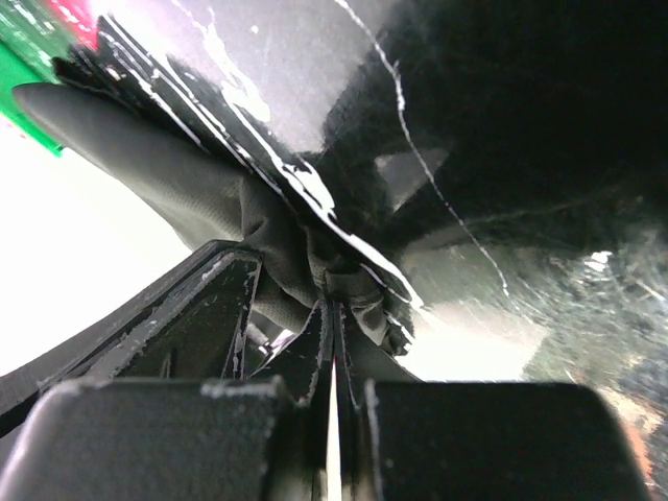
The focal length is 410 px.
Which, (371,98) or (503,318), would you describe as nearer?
(371,98)

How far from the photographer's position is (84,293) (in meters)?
0.768

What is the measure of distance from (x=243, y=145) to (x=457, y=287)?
76mm

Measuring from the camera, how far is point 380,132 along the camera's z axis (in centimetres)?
6.6

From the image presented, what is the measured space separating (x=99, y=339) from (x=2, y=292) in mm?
778

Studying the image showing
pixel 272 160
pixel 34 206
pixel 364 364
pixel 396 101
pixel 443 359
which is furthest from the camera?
pixel 34 206

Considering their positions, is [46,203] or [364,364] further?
[46,203]

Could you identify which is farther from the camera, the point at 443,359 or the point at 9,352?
the point at 9,352

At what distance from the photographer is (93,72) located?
20.3 centimetres

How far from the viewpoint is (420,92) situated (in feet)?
0.169

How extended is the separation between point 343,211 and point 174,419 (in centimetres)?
8.3

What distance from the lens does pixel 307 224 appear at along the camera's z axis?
151 millimetres

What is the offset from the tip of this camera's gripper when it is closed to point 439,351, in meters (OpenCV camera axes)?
(0.044, 0.020, 0.019)

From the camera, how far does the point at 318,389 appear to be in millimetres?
74

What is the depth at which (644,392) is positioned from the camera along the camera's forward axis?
7.5 cm

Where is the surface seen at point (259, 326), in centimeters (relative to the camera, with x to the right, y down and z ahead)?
(-11.8, 10.7, 61.2)

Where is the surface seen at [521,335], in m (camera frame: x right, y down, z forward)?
(0.042, 0.019, 0.094)

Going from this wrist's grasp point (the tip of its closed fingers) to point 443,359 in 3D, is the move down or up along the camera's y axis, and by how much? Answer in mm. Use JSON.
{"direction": "down", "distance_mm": 26}

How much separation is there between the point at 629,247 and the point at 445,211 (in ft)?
0.097

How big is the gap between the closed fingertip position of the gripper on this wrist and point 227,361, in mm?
41

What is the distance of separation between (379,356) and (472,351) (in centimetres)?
5.6

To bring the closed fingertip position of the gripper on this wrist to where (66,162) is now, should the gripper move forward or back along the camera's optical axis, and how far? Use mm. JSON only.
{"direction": "forward", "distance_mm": 550}

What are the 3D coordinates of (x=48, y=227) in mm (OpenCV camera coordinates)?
(-509, -49, 710)

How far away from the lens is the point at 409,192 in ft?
0.247

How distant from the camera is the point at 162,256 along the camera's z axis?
2.721ft

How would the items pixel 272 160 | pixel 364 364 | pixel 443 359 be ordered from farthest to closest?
pixel 443 359 > pixel 272 160 > pixel 364 364
